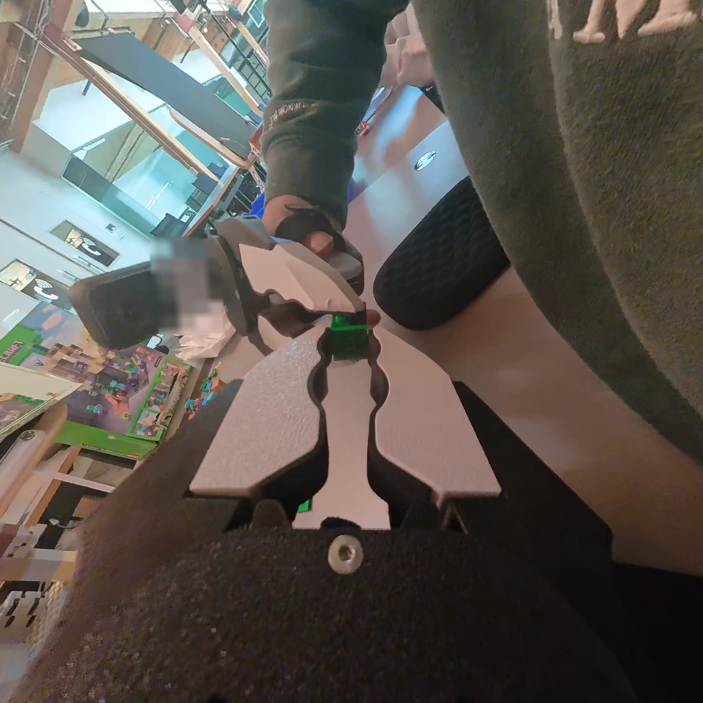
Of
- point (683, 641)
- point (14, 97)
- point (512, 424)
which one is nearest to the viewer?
point (683, 641)

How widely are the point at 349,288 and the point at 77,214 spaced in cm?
680.7

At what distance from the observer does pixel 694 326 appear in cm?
8.7

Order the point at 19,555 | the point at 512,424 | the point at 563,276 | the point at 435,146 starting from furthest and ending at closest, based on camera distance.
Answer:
1. the point at 435,146
2. the point at 19,555
3. the point at 512,424
4. the point at 563,276

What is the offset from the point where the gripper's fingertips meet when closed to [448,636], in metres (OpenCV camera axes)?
(0.015, 0.049, -0.103)

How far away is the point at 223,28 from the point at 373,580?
7198mm

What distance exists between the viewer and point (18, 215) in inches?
163.94

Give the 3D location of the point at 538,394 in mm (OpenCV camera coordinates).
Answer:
(114, 26, 179)

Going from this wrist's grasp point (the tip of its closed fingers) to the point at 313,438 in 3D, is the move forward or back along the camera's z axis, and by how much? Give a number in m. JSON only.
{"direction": "back", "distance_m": 0.070}

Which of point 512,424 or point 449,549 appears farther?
point 512,424

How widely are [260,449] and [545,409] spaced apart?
0.555ft

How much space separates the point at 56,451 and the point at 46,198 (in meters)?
5.19

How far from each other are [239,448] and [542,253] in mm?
161

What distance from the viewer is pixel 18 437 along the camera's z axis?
34.7cm

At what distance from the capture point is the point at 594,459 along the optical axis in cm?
14.7

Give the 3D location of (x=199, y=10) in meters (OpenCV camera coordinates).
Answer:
(-2.468, -5.527, 4.785)

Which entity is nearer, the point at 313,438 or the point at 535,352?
the point at 313,438

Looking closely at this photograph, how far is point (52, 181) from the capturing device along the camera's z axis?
467.5 cm

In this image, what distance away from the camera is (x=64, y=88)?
4.73m

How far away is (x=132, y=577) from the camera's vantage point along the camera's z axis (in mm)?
49

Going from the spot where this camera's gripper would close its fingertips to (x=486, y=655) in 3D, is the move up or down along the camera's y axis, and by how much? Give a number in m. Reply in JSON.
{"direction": "down", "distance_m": 0.050}

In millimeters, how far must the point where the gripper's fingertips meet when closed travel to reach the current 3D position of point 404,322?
143

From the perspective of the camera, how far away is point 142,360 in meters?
0.59

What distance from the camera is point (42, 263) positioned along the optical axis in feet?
13.65

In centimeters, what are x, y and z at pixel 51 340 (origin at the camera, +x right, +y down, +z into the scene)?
(-50.6, -1.9, 49.8)

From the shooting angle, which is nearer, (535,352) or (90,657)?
(90,657)

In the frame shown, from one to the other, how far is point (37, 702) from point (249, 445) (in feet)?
0.14
